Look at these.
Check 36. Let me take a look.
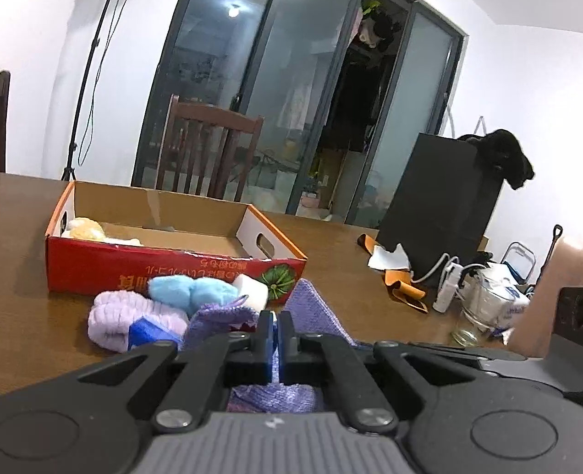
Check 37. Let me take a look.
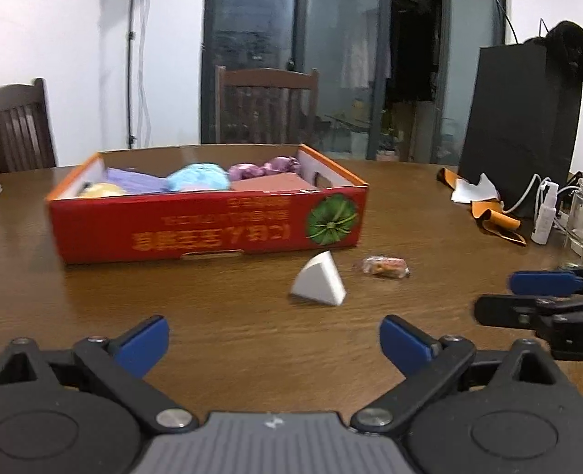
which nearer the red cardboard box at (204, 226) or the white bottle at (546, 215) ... The red cardboard box
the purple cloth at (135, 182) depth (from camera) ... 0.43 m
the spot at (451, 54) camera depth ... 2.09 m
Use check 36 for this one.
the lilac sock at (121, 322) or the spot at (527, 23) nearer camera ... The lilac sock at (121, 322)
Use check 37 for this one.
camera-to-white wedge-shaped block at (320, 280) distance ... 0.28 m
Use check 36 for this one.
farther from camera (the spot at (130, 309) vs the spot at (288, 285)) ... The spot at (288, 285)
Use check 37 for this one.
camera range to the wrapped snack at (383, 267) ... 0.33 m
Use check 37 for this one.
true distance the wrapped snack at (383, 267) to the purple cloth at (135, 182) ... 0.34 m
